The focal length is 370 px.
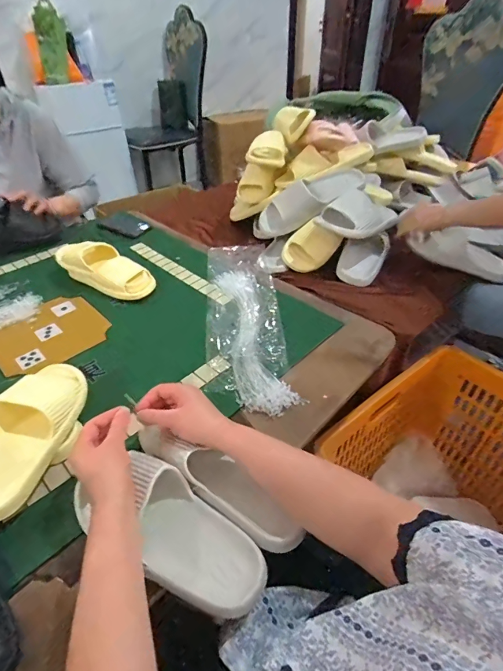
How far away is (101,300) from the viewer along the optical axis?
879 millimetres

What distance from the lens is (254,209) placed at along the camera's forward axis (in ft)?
3.77

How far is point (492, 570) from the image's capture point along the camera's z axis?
0.29 meters

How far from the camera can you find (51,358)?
2.401ft

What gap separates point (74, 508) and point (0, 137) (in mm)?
1206

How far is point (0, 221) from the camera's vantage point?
1031 mm

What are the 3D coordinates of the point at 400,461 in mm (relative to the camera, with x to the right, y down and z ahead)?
(400, 337, 993)

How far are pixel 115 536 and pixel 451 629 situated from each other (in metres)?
0.31

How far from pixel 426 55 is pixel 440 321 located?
1660 millimetres

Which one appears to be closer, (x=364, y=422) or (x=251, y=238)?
(x=364, y=422)

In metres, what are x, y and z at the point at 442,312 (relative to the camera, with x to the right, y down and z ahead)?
(0.516, -0.062, 1.005)

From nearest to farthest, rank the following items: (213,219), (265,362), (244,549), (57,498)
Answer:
(244,549)
(57,498)
(265,362)
(213,219)

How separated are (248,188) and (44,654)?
3.581ft

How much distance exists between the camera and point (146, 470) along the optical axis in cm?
46.7

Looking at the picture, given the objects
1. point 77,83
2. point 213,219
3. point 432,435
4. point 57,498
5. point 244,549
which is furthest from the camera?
point 77,83

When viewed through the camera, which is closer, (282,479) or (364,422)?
(282,479)

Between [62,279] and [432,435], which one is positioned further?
[432,435]

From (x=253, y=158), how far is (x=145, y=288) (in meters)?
0.49

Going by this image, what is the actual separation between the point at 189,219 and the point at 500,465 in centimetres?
117.7

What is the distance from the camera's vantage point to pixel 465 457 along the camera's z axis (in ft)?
3.38

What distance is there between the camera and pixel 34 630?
39.8cm

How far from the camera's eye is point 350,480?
16.46 inches

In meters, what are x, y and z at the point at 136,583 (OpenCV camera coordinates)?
(-0.115, 0.248, 0.371)
